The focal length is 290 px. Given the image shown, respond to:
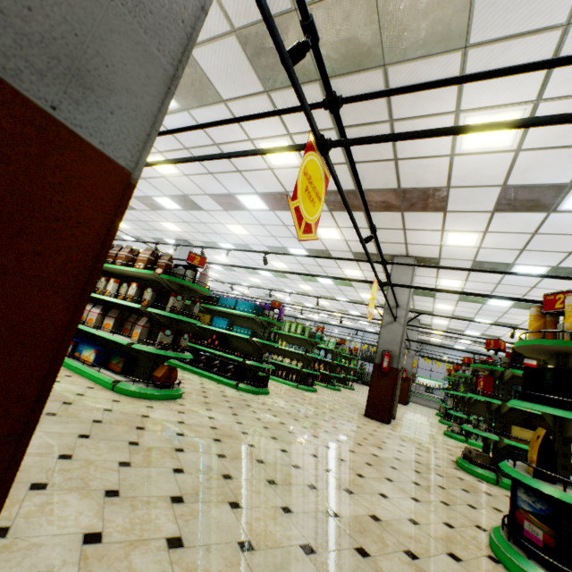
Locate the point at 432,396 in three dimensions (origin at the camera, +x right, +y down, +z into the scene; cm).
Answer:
(1001, 756, 1959)

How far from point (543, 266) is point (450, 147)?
5.30 metres

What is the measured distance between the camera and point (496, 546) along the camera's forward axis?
2.50 metres

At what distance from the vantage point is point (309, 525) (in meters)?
2.22

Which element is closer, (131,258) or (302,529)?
(302,529)

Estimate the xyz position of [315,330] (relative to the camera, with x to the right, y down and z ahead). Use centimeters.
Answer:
(123, 182, 1173)

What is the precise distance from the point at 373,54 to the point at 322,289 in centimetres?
1288

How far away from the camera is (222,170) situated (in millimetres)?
6973

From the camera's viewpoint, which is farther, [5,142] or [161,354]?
[161,354]

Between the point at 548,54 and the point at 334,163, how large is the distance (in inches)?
126

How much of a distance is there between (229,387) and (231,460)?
4.37 metres

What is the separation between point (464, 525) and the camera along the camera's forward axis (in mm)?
2918

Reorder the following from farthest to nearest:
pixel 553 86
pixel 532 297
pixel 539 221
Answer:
1. pixel 532 297
2. pixel 539 221
3. pixel 553 86

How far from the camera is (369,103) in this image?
4.23m

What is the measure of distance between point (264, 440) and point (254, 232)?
771 centimetres

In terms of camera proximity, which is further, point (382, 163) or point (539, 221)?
point (539, 221)

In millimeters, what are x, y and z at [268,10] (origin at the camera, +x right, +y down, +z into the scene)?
(-93, -1475, 1530)

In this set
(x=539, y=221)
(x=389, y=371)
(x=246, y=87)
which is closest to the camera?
(x=246, y=87)

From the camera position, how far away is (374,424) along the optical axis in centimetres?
733

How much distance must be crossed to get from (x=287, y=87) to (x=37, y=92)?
15.2 feet

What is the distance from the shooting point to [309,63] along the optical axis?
3885 millimetres

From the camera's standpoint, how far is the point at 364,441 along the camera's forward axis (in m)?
5.36

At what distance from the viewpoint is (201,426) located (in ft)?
12.5
